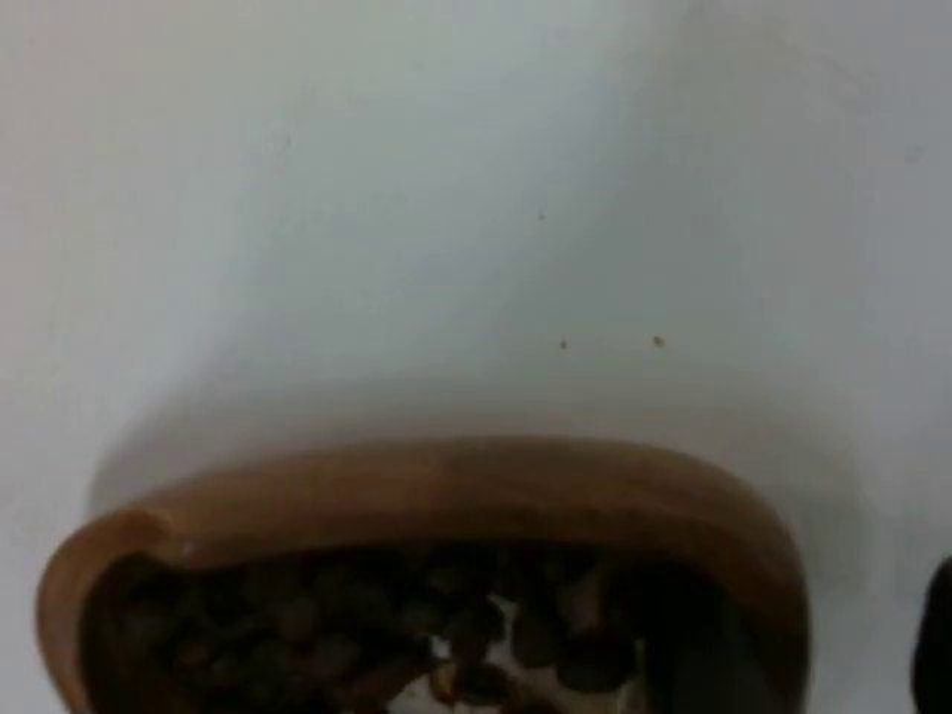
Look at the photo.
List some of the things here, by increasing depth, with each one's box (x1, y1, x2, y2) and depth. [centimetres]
1. brown wooden bowl: [37, 437, 809, 714], 11.4 cm
2. dark brown round nut: [510, 604, 567, 669], 11.6 cm
3. dark brown round nut: [277, 596, 318, 644], 11.6 cm
4. dark brown round nut: [394, 595, 448, 635], 11.6 cm
5. dark brown round nut: [443, 599, 506, 643], 11.6 cm
6. dark brown round nut: [449, 634, 491, 663], 11.7 cm
7. dark brown round nut: [174, 637, 214, 671], 11.9 cm

